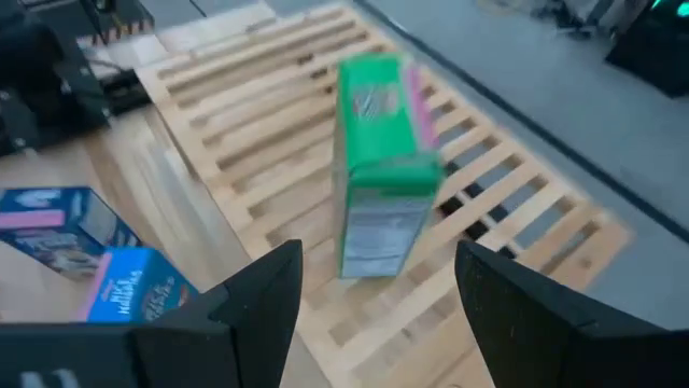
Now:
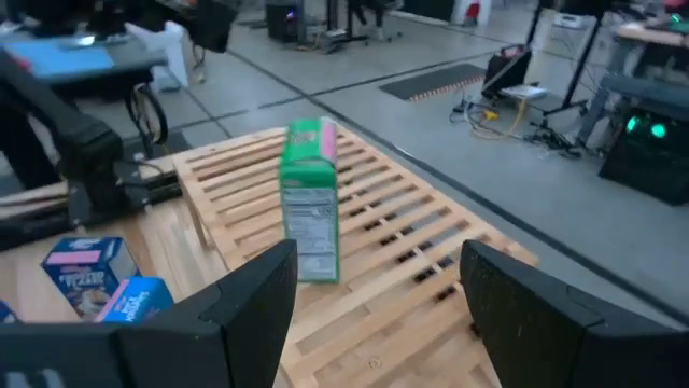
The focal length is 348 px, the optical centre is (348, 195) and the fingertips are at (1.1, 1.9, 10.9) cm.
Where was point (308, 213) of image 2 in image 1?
[383, 223]
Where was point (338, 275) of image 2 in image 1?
[400, 270]
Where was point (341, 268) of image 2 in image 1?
[405, 263]
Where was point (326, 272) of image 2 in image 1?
[387, 271]
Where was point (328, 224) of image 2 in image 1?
[409, 231]
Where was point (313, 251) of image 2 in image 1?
[378, 256]
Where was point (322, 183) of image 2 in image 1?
[416, 192]
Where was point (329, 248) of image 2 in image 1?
[400, 251]
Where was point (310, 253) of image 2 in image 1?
[373, 258]
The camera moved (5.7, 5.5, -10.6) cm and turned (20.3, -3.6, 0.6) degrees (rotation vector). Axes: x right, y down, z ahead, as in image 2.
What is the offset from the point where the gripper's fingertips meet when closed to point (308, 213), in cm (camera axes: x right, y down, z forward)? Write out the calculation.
Same point in image 1: (383, 223)
Lens distortion: small
With the camera's turn undone = (383, 223) rotated by (-20.3, 3.6, -0.6) degrees = (411, 357)
Disparity in y = 357 - 213 = 144 px
Pixels from centre = 357 - 195 = 162 px
Depth = (focal length * move down - pixels from centre * move ahead) / disparity = (348 * 5.5 - 162 * (-10.6)) / 144 = (1914 - (-1717.2)) / 144 = 3631.2 / 144 = 25.2 cm
Right of the camera = (x - centre x) * depth / focal length = (308 - 348) * 25.2 / 348 = -2.9 cm
Down from the camera = (y - centre y) * depth / focal length = (213 - 195) * 25.2 / 348 = 1.3 cm
From the fingertips = (right, down, depth) - fingertips = (-2.9, 1.3, 25.2) - (1.1, 1.9, 10.9) = (-4.0, -0.6, 14.3) cm
If I closed now, would that point be between the fingertips? no
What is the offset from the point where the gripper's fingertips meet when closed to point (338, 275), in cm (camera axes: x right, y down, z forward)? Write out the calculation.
Same point in image 1: (400, 270)
Lens distortion: small
With the camera's turn undone = (400, 270) rotated by (-20.3, 3.6, -0.6) degrees = (435, 418)
Disparity in y = 418 - 275 = 143 px
Pixels from centre = 418 - 195 = 223 px
Depth = (focal length * move down - pixels from centre * move ahead) / disparity = (348 * 5.5 - 223 * (-10.6)) / 143 = (1914 - (-2363.8)) / 143 = 4277.8 / 143 = 29.9 cm
Right of the camera = (x - centre x) * depth / focal length = (338 - 348) * 29.9 / 348 = -0.9 cm
Down from the camera = (y - centre y) * depth / focal length = (275 - 195) * 29.9 / 348 = 6.9 cm
From the fingertips = (right, down, depth) - fingertips = (-0.9, 6.9, 29.9) - (1.1, 1.9, 10.9) = (-2.0, 5.0, 19.0) cm
If I closed now, would that point be between the fingertips? no
